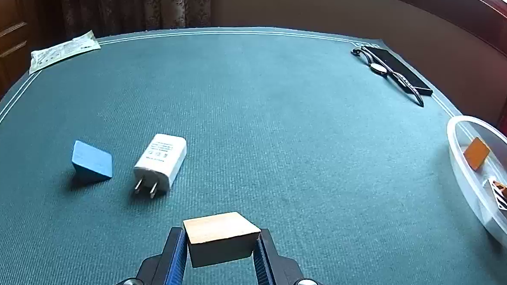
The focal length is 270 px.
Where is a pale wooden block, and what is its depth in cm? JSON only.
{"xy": [221, 238], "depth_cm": 11.5}
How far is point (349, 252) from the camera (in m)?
0.166
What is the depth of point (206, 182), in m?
0.212
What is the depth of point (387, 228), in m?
0.177
